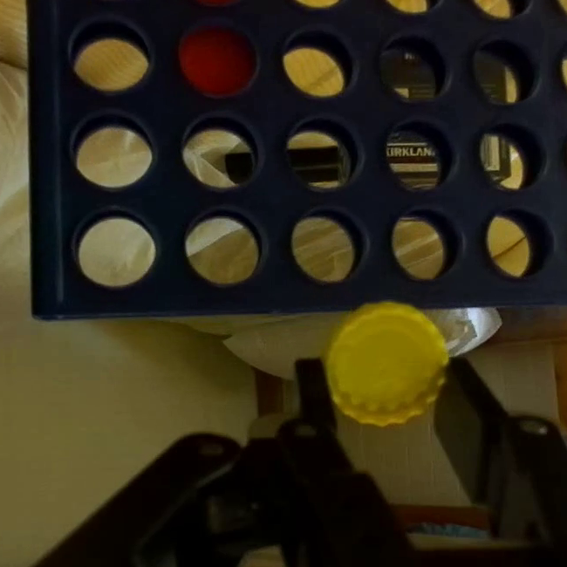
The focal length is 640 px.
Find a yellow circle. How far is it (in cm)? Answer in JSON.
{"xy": [387, 365], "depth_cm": 16.5}
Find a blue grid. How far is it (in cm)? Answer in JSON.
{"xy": [372, 157], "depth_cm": 21.6}
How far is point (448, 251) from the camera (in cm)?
22.5
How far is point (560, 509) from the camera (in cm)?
9.4
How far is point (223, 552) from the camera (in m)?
0.119
